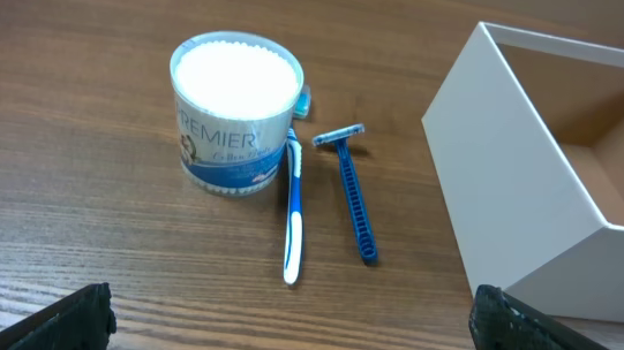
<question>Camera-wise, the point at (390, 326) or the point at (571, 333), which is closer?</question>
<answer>The point at (571, 333).</answer>
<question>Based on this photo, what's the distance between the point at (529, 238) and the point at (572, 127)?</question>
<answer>Around 8.8 inches.</answer>
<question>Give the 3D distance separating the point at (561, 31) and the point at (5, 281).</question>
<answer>Around 28.8 inches.</answer>
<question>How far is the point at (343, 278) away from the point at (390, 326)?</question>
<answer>Around 1.5 inches.</answer>
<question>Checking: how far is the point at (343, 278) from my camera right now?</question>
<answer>Around 9.4 inches.</answer>
